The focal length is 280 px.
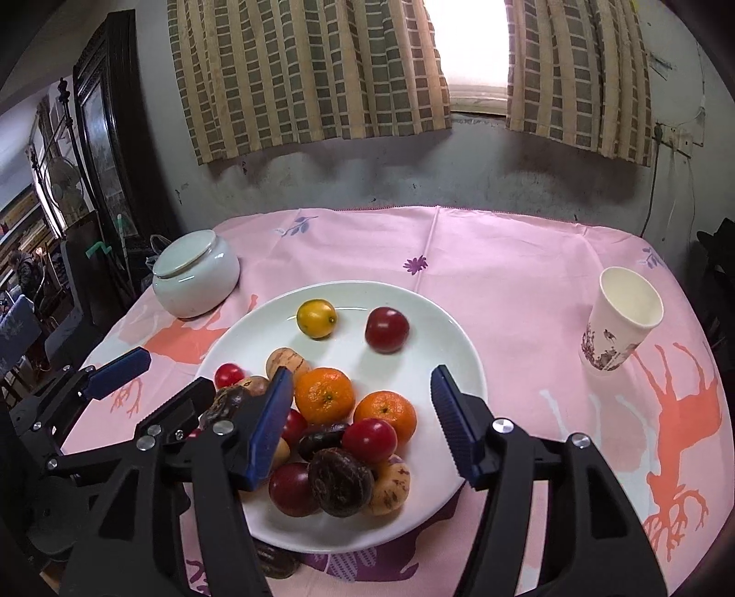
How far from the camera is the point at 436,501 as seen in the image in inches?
5.30

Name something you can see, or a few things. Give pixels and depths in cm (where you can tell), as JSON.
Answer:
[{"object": "white plate", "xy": [414, 368], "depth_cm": 24.0}, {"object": "small red tomato", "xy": [228, 375], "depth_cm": 22.9}, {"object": "dark red plum", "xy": [387, 329], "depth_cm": 24.0}, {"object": "dark fruit", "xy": [276, 563]}, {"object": "pale green lidded jar", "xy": [195, 276], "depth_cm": 31.5}, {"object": "paper cup", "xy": [620, 322]}]

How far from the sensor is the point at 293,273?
0.36 metres

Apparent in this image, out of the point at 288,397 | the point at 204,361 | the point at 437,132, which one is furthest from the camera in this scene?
the point at 437,132

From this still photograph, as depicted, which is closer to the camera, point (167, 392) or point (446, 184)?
point (167, 392)

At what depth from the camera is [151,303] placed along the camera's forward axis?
0.38 meters

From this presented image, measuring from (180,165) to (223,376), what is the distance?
126.1 centimetres

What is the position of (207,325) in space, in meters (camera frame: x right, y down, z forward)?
(-0.200, 0.033, 0.322)

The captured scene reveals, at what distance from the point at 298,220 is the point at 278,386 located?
0.42 meters

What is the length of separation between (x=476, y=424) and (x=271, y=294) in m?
0.31

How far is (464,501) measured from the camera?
0.503 feet

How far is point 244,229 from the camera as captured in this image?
0.50 metres

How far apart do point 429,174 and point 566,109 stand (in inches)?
18.71

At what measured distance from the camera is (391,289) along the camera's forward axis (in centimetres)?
28.2

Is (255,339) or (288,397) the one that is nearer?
(288,397)

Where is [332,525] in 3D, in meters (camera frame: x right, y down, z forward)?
(-0.021, 0.153, 0.145)

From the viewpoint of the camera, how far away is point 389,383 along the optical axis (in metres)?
0.23

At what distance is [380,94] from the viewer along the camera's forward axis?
23.56 inches
